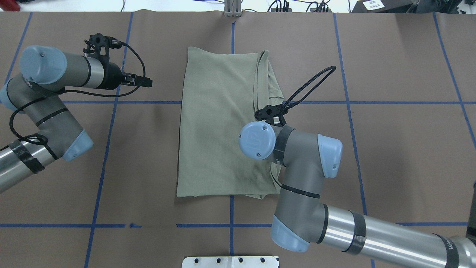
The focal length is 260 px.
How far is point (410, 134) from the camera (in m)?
0.862
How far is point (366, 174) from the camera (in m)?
0.815
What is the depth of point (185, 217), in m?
0.764
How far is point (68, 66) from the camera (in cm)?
55.1
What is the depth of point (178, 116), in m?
0.882
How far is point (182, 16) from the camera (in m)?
1.028
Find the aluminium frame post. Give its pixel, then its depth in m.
(232, 8), 0.991 m
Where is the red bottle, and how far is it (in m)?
(7, 5), 1.118 m
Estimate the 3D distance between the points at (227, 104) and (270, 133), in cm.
40.5
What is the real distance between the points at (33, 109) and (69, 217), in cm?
35.4
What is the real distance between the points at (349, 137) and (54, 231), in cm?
93.6
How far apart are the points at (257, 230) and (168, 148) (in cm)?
37.4
